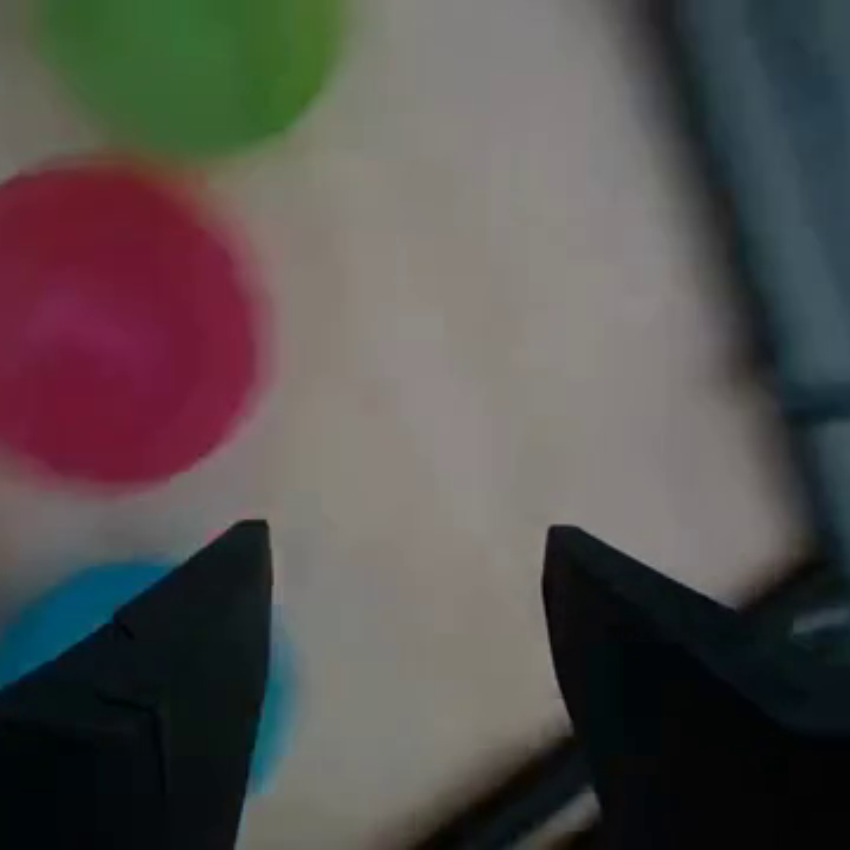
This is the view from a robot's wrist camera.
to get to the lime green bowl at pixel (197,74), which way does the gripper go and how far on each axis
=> left: 6.5 centimetres, then up: 8.2 centimetres, then forward: 25.6 centimetres
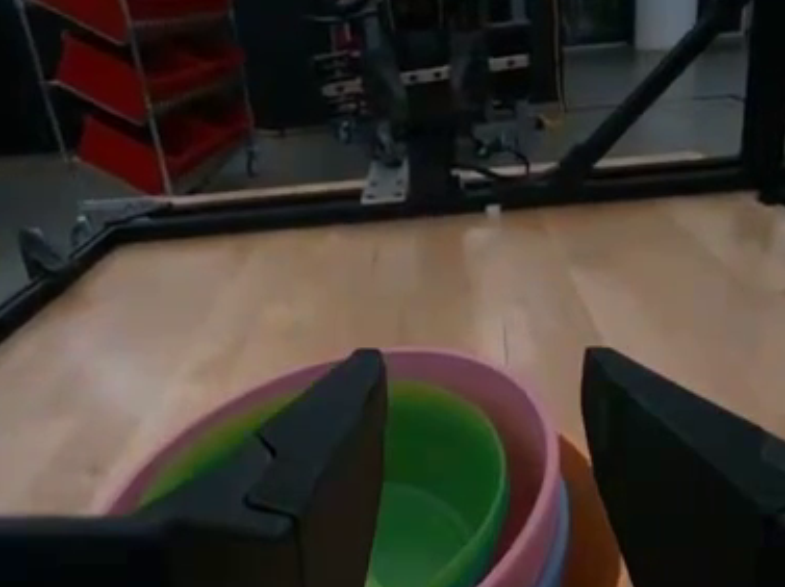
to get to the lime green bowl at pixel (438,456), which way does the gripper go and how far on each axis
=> left: 0.8 centimetres, then down: 10.8 centimetres, then forward: 12.8 centimetres
